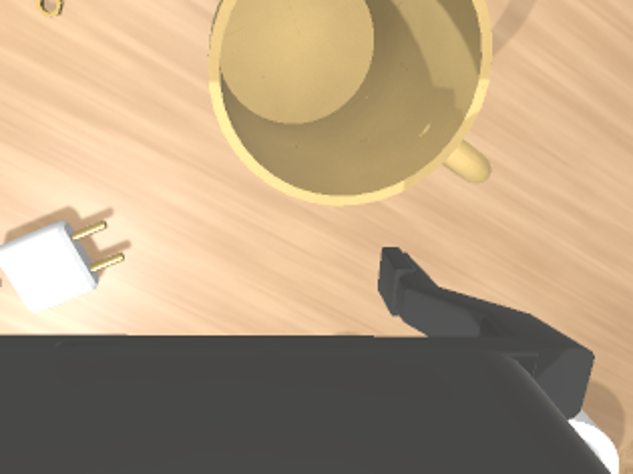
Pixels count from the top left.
1. Give the depth of the mug located at 352,59 relative to the camera. Use mm. Roughly is fine.
248 millimetres
2. Could you estimate how far the nut located at 43,9 is from the camera (mm)? Roughly is fine.
214 millimetres
3. how far away is the surface at 93,27 from the camera in this shot
Use mm. Roughly is fine.
224 millimetres
4. Work out whether the surface at 346,231 or the surface at 380,29 is the more distant one.
the surface at 346,231
5. Please report the distance between the lens and the plug located at 53,264. Use mm. Roughly is fine.
251 millimetres
